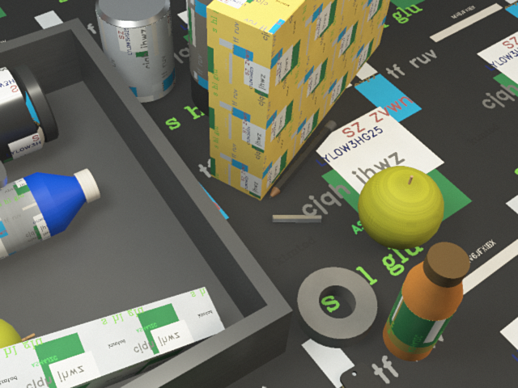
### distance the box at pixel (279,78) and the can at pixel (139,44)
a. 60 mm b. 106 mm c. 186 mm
c. 186 mm

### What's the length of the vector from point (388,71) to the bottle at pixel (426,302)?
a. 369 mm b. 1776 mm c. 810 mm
a. 369 mm

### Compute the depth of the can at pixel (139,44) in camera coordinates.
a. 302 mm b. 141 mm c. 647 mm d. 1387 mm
c. 647 mm

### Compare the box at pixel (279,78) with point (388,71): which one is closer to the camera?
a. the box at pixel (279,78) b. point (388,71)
a. the box at pixel (279,78)

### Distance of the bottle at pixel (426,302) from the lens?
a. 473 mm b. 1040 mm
a. 473 mm

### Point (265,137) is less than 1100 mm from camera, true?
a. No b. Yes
b. Yes

